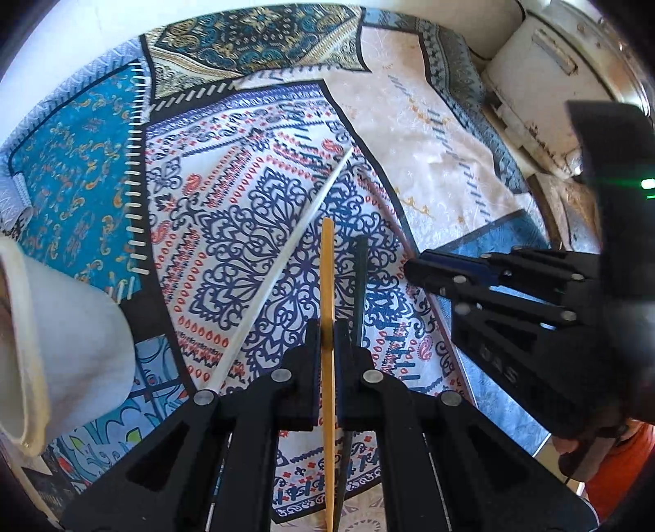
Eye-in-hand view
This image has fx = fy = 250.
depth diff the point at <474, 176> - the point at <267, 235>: 6.0 cm
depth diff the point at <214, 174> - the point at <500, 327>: 7.2 cm
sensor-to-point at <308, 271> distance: 15.1 cm
